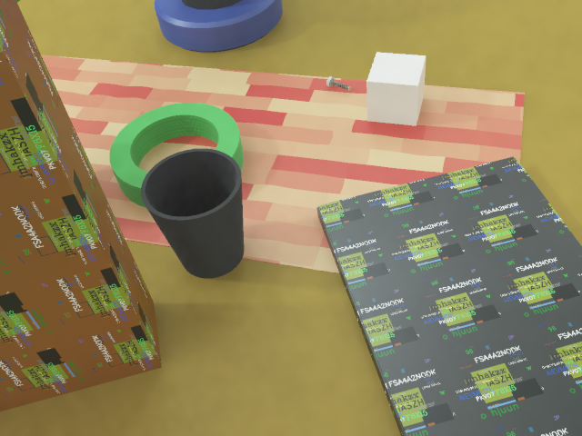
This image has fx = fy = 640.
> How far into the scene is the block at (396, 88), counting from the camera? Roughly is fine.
54 cm
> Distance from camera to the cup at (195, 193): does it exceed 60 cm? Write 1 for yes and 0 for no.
0
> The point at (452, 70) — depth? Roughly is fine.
61 cm
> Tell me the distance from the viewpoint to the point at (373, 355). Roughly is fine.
40 cm
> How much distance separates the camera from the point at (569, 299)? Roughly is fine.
41 cm
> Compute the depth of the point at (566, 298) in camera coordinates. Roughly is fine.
41 cm
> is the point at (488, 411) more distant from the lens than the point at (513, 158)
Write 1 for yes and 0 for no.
0
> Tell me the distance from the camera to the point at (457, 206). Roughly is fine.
48 cm
